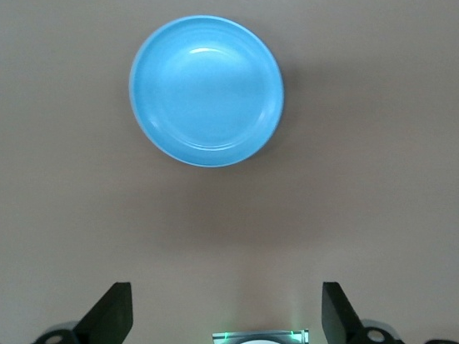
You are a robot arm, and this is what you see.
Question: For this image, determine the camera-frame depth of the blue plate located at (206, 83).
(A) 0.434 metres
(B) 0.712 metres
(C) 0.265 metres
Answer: (A) 0.434 metres

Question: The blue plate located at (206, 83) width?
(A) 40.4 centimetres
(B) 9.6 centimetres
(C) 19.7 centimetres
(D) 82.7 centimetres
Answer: (C) 19.7 centimetres

